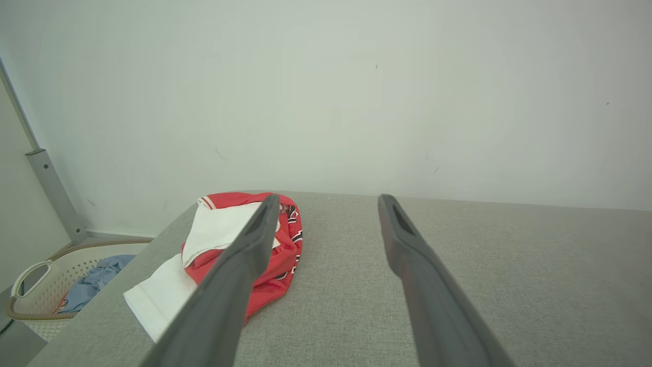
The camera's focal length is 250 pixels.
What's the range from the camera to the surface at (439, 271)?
68 mm
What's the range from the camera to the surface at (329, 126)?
605 mm
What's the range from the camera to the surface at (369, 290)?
273 mm
